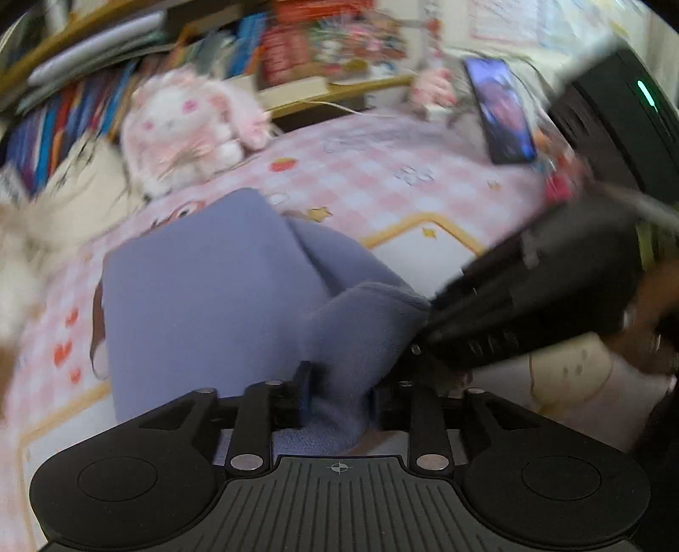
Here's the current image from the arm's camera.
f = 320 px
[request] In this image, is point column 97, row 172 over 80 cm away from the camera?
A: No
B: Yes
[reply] A
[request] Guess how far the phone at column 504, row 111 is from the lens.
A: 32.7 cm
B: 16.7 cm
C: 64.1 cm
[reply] A
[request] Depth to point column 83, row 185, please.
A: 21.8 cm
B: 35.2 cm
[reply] B
